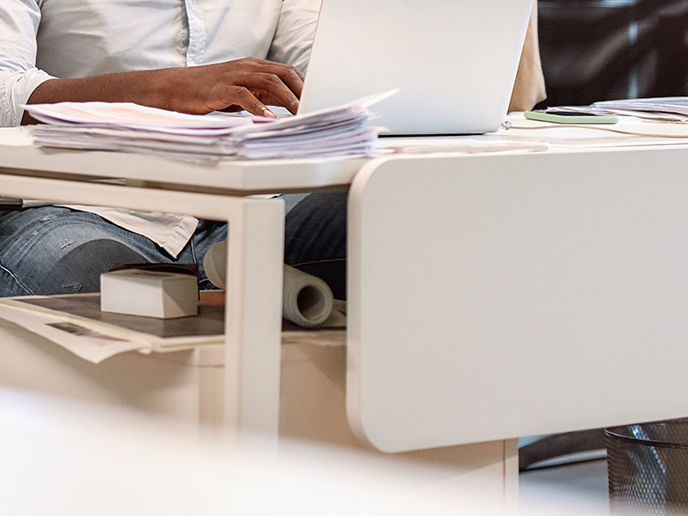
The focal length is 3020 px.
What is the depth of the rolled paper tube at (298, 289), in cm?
289.7
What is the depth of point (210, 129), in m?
2.83
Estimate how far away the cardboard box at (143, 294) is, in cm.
290.8
